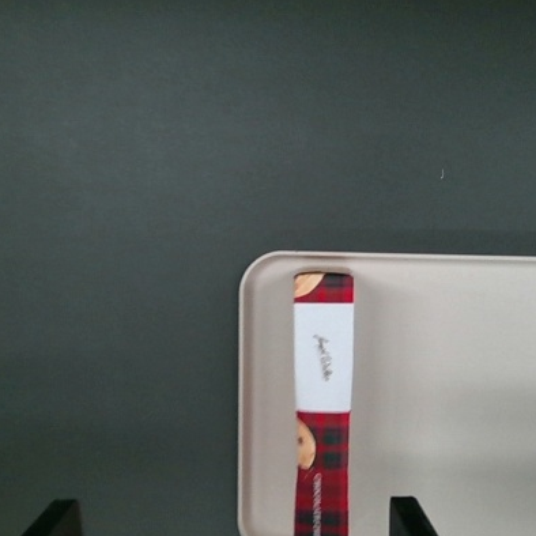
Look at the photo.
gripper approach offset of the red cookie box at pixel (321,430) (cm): 18.0
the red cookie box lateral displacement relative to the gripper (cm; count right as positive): 4.7
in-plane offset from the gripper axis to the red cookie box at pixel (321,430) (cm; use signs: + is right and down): [4.7, 4.4]
